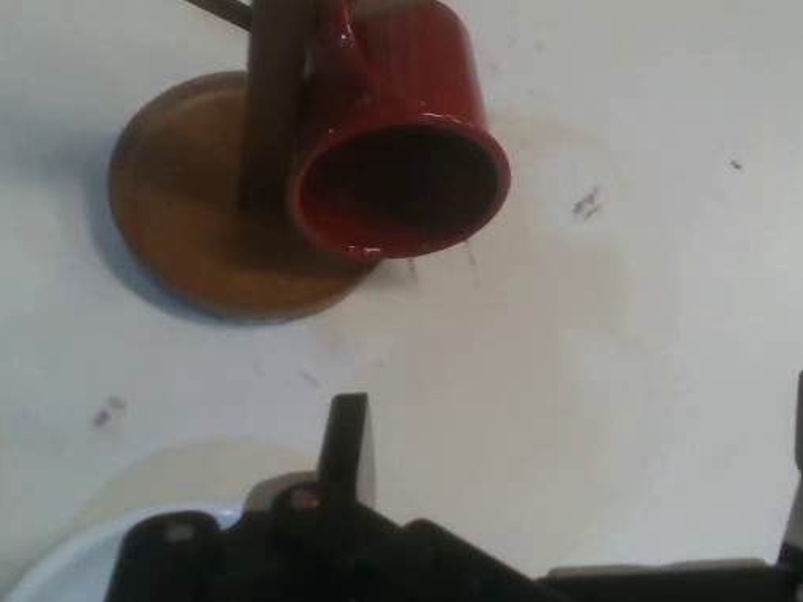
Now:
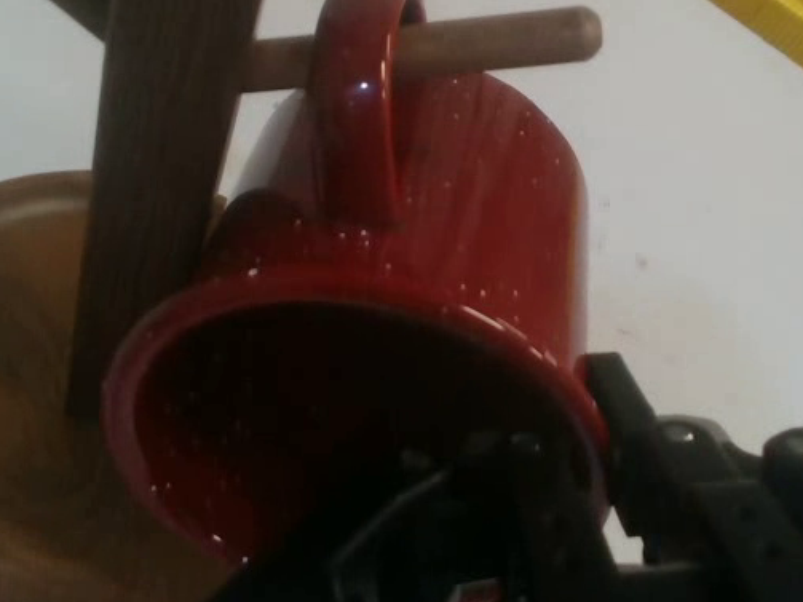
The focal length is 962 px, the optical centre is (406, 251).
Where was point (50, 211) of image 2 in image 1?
[195, 104]
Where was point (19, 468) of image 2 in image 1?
[227, 237]
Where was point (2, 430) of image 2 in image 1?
[212, 221]
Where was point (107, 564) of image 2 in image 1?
[283, 272]
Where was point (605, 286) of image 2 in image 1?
[526, 73]
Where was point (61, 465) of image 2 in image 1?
[246, 232]
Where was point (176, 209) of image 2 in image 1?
[284, 97]
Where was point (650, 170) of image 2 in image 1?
out of view
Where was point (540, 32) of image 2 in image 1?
out of view
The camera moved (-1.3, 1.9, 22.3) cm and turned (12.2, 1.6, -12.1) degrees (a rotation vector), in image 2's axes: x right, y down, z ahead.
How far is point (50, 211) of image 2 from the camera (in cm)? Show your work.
In image 1: (195, 104)
Lens distortion: small
Corrected for the turn = (195, 104) rotated by (-12.2, -1.6, 12.1) degrees = (184, 265)
Shift in x = 184 − 50 = 134 px
Pixels from centre = 184 − 406 = -222 px
Depth = (focal length × move right − pixels from centre × move ahead) ÷ shift = (962 × (-1.3) − (-222) × 22.3) ÷ 134 = (-1250.6 − (-4950.6)) ÷ 134 = 3700 ÷ 134 = 27.6 cm
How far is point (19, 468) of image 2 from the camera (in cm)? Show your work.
In image 1: (227, 237)
Lens distortion: small
Corrected for the turn = (227, 237) rotated by (-12.2, -1.6, 12.1) degrees = (181, 402)
Shift in x = 181 − 19 = 162 px
Pixels from centre = 181 − 406 = -225 px
Depth = (focal length × move right − pixels from centre × move ahead) ÷ shift = (962 × (-1.3) − (-225) × 22.3) ÷ 162 = (-1250.6 − (-5017.5)) ÷ 162 = 3766.9 ÷ 162 = 23.3 cm
